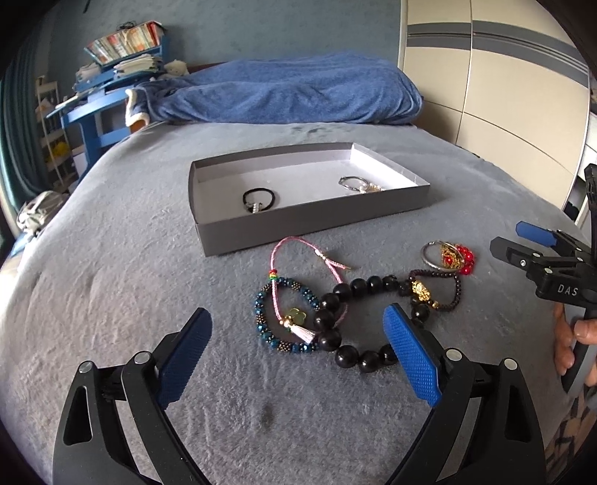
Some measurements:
* **pixel column 269, row 58 range from camera:** 126.8 cm
* **pixel of the grey cardboard box:** column 299, row 227
* **pixel column 463, row 327 z-depth:** 14.2 cm
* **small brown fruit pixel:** can't see any small brown fruit
